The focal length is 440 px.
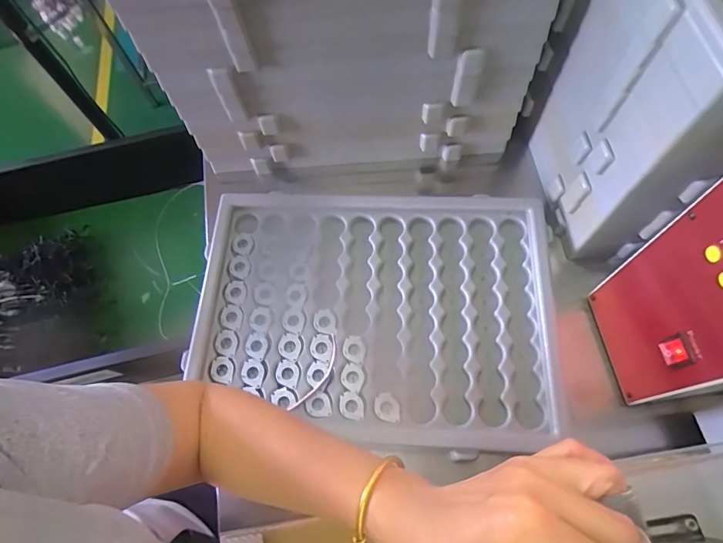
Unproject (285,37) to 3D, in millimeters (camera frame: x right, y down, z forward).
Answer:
(-74, -228, 424)

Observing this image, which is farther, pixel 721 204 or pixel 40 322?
pixel 40 322

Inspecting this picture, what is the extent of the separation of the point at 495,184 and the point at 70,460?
0.599m

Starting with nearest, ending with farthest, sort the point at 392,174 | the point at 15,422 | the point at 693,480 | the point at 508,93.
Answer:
the point at 15,422 → the point at 693,480 → the point at 508,93 → the point at 392,174

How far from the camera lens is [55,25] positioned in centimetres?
147.6

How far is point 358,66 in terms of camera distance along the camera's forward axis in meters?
0.474

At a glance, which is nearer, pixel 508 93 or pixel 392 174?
pixel 508 93

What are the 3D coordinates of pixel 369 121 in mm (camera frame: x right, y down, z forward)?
(10, -187, 545)

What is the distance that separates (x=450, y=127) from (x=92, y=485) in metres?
0.494

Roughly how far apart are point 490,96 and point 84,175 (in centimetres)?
80.4

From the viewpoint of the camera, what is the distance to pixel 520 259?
0.511 metres

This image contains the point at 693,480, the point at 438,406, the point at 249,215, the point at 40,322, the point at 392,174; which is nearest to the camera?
the point at 693,480

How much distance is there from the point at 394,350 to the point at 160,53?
0.381 meters

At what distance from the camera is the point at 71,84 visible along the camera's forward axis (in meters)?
1.066

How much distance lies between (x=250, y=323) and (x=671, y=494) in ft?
1.308

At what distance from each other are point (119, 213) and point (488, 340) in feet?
2.699

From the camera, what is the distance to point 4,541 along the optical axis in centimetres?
17.7

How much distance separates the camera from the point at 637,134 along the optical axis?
369 mm

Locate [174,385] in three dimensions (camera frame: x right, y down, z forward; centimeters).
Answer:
(-14.4, 8.8, 33.6)

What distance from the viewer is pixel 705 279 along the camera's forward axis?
1.032ft

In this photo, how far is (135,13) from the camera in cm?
36.9

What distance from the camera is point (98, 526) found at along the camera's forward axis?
0.674 feet

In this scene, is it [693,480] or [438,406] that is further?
[438,406]
